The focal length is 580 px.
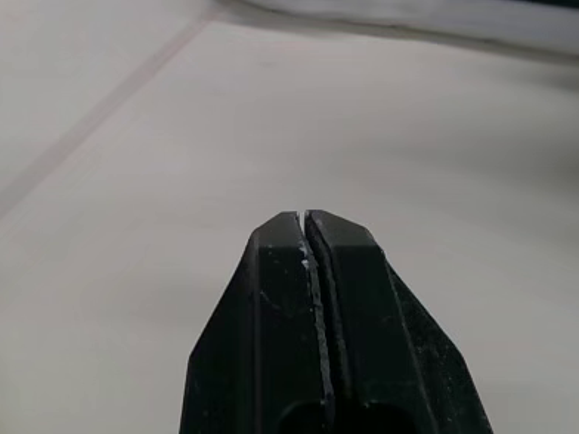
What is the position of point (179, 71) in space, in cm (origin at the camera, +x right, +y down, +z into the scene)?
(-6.1, -8.0, 31.5)

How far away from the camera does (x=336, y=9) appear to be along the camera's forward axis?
321mm

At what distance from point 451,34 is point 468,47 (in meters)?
0.01

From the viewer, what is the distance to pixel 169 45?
1.107 feet

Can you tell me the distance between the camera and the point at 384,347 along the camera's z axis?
6.4 centimetres

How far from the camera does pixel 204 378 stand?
6.3cm

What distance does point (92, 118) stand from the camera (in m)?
0.30

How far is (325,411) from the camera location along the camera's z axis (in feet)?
0.20

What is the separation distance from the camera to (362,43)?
309 millimetres

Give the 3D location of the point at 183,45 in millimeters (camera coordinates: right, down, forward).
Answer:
(-62, -101, 335)

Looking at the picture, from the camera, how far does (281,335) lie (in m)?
0.07

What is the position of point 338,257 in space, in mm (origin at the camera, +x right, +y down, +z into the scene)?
(6, 5, 74)

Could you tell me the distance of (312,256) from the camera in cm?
7.7
